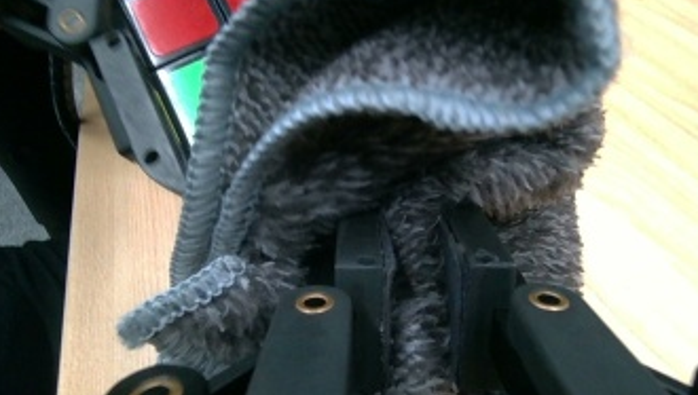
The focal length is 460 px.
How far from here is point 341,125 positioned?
0.078 meters

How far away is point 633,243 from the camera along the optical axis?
206 mm

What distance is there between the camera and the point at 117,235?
237 mm

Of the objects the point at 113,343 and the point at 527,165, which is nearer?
the point at 527,165

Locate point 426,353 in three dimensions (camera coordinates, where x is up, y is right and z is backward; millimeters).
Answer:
(-29, 14, -83)

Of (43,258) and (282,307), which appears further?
(43,258)

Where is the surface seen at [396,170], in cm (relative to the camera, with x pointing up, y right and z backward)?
(0.5, 0.9, -8.7)

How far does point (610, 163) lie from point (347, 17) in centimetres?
21.5

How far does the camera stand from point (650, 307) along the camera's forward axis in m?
0.186

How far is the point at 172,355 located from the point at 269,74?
0.186 ft

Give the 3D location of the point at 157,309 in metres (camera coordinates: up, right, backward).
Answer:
(-0.021, -0.036, -0.088)

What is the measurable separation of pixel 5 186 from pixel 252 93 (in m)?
1.571

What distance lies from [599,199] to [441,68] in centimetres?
19.2

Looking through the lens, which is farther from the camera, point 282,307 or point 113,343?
point 113,343

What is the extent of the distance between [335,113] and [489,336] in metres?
0.045

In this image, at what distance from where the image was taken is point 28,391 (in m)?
0.222

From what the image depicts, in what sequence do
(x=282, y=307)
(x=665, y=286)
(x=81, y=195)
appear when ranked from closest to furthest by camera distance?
(x=282, y=307)
(x=665, y=286)
(x=81, y=195)

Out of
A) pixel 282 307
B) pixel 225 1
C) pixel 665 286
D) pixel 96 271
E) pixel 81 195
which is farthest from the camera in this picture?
pixel 81 195

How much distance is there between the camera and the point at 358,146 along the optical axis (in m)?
0.084

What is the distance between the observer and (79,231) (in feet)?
0.788

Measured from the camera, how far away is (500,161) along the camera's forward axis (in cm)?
8.9

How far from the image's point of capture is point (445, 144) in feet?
0.277
